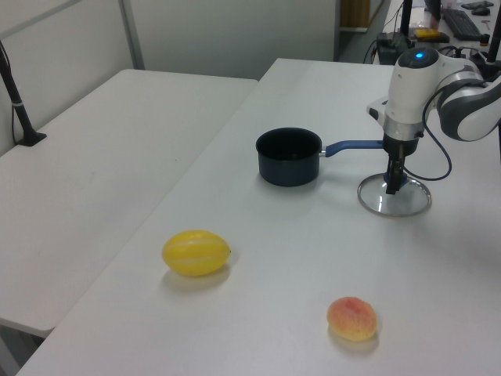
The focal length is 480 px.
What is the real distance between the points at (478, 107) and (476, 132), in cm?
4.8
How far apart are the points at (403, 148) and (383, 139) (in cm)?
4.9
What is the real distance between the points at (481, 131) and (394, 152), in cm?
20.7
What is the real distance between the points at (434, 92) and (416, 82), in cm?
6.8
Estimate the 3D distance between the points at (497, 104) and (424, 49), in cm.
16.8
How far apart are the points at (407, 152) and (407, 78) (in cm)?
19.5
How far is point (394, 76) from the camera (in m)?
0.917
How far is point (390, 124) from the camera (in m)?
0.986
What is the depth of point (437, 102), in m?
0.920
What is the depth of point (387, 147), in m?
1.041
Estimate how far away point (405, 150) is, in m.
1.025
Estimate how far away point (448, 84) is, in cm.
89.7
